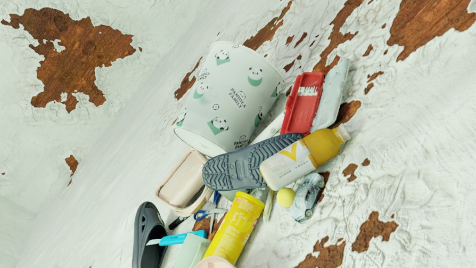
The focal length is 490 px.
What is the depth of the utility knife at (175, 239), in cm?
126.9
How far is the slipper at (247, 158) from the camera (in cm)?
108.2
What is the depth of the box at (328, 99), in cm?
111.3
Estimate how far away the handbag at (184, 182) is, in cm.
134.6
